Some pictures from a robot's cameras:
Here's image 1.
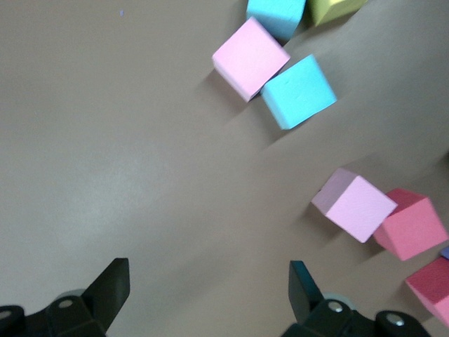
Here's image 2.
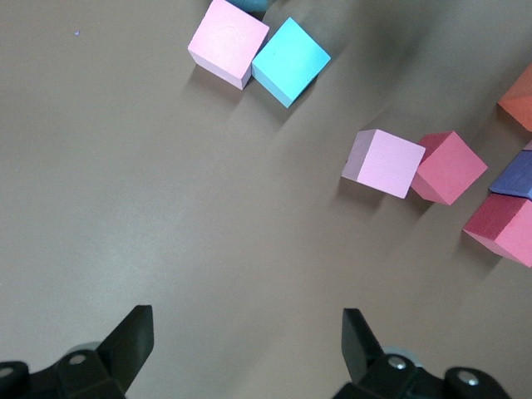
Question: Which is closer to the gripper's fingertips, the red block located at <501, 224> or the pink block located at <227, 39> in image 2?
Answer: the pink block

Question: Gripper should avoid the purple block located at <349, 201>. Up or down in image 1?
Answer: down

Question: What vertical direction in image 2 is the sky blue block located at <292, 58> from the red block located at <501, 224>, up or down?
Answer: up

